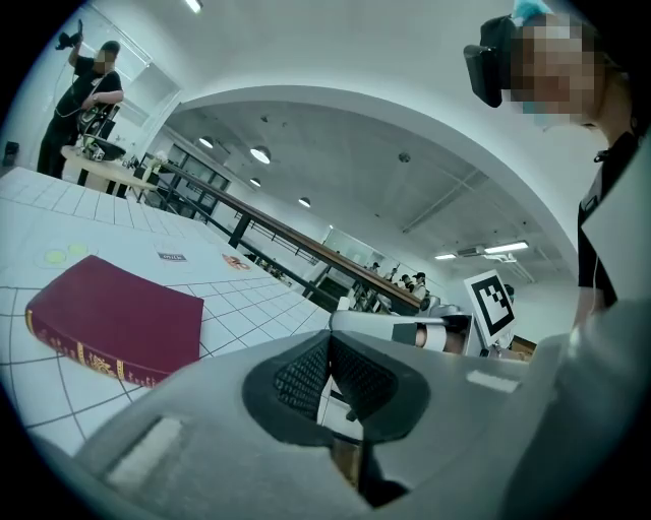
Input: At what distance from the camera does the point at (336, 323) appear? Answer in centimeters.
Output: Around 14.7 cm
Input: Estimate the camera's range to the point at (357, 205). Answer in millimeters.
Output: Around 5213 mm
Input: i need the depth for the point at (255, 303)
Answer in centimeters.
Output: Around 39.9 cm
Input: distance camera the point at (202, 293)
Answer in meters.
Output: Around 0.295 m
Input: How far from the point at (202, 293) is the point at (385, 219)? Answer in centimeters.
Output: Around 553.4 cm
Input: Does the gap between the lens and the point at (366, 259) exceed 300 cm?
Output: Yes
